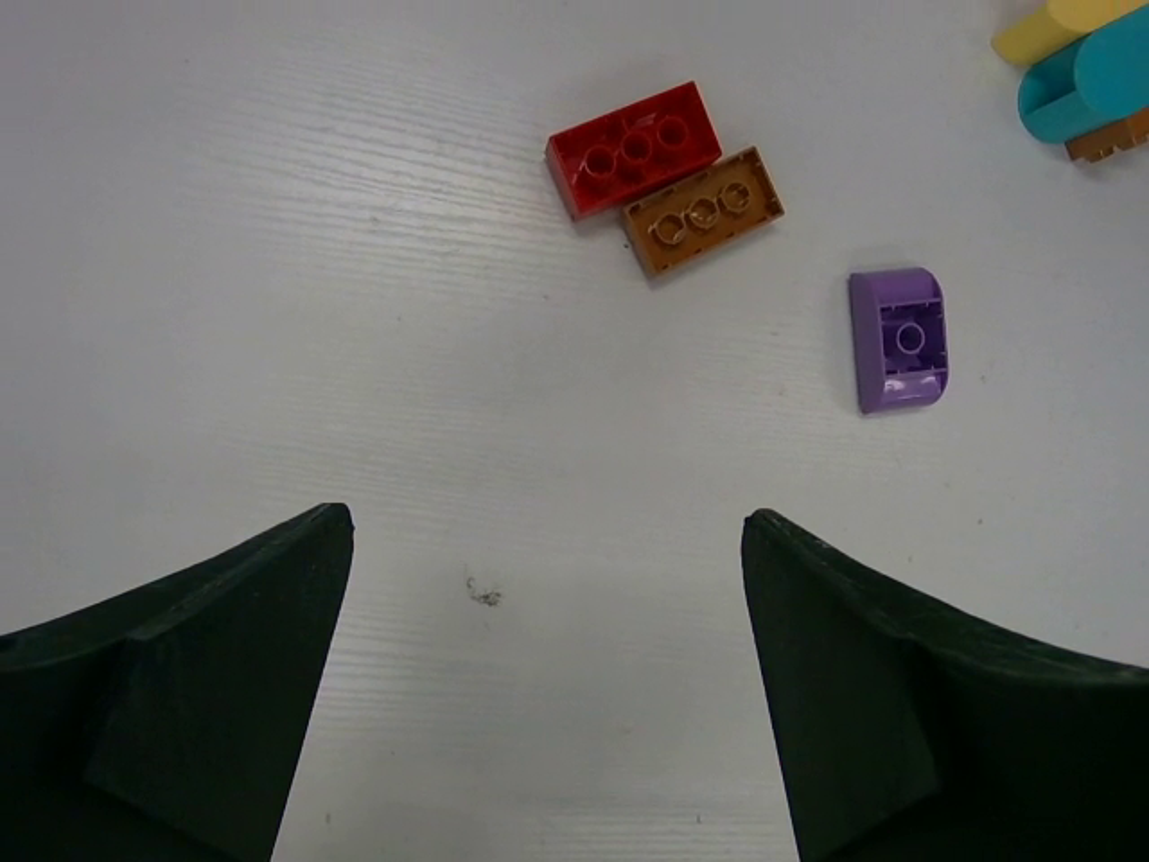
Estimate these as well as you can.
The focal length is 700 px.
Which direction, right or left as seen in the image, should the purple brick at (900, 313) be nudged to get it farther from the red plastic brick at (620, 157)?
right

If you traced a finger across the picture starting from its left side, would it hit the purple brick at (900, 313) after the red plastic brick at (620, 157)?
yes

